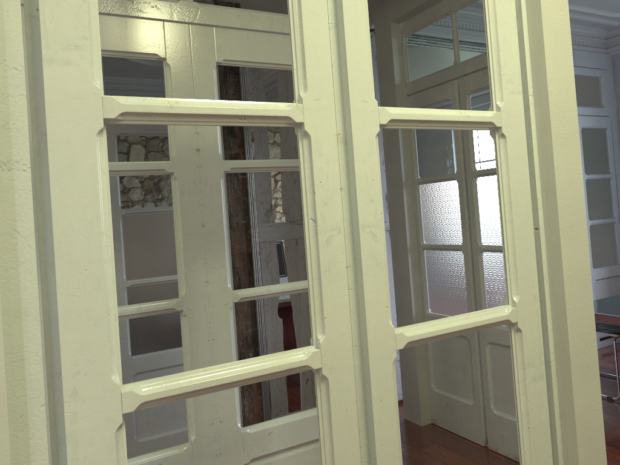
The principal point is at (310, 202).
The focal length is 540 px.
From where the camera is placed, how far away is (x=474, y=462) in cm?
297

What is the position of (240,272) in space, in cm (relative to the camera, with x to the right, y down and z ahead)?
(-44, 45, 340)

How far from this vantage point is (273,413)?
11.4 feet

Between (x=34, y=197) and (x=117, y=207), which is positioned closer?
(x=34, y=197)

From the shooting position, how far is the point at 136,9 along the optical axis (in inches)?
65.5

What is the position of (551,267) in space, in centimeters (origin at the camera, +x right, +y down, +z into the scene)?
(56, 15, 124)

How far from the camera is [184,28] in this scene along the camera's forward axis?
5.73 feet

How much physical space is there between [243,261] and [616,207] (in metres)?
3.86

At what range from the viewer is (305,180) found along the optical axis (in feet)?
3.17

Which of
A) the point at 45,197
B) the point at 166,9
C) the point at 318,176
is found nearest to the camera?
the point at 45,197

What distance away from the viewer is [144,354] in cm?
310

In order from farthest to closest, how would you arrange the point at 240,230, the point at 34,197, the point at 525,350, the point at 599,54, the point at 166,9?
the point at 599,54 → the point at 240,230 → the point at 166,9 → the point at 34,197 → the point at 525,350

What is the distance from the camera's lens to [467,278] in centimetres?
319

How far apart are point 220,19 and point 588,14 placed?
4104mm

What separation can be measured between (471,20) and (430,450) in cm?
251

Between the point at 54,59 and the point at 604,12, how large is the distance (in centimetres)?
506

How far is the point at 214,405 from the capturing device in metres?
1.72

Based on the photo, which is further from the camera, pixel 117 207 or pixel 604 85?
pixel 604 85

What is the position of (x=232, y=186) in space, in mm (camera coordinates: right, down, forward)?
(-491, -104, 3412)

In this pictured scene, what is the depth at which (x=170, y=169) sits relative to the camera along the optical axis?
5.57 feet

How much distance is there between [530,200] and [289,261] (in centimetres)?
247

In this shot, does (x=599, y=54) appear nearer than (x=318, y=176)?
No

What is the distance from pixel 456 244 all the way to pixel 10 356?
2.86 m
